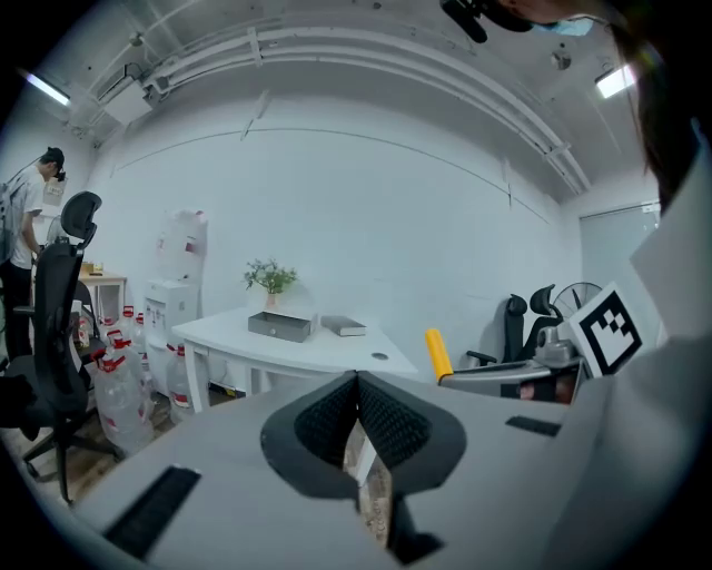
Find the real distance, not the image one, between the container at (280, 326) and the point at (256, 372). 80.8 centimetres.
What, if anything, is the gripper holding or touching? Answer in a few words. Nothing that can be seen.
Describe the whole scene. A wide fisheye view shows a room with white walls and pipes along the ceiling, with a dark gripper in the foreground. A white table in the middle holds a grey box, a flat grey object and a leafy plant, with large clear bottles and a water dispenser to its left. A person in a white shirt and dark cap stands at the far left near a black office chair, and a black-and-white marker and more black chairs are on the right.
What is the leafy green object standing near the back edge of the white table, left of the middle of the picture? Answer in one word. Plant
